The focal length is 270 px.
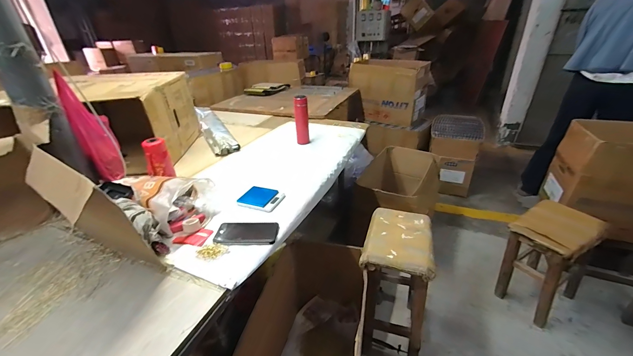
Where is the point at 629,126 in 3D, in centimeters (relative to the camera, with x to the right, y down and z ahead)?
(145.1, -24.0, 125.5)

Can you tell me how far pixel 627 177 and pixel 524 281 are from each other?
67.8 centimetres

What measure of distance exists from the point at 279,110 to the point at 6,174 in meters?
1.349

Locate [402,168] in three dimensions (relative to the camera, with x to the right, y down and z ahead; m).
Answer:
(0.614, -0.065, 1.928)

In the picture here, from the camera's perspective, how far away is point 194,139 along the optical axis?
4.490ft

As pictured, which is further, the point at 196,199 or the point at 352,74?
the point at 352,74

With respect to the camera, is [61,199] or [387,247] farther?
[387,247]

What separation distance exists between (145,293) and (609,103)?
2.758 m

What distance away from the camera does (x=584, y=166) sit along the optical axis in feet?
4.227

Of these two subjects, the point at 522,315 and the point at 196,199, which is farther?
the point at 522,315

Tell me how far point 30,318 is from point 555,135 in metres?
2.908

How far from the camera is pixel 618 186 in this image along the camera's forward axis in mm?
1262

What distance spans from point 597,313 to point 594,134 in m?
1.000

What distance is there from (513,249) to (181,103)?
170.9 centimetres

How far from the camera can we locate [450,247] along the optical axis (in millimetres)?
1862

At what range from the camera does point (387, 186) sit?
6.892ft

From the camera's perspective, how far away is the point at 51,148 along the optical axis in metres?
0.714

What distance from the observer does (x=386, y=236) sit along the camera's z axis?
1.031 meters

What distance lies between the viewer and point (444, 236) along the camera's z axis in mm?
1960

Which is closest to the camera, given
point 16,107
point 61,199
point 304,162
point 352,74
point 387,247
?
point 61,199

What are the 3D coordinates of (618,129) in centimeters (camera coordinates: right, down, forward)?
(140.7, -22.4, 126.0)

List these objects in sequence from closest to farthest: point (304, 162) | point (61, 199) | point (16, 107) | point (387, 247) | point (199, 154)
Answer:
point (61, 199) → point (16, 107) → point (387, 247) → point (304, 162) → point (199, 154)

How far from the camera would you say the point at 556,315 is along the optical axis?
1365 millimetres
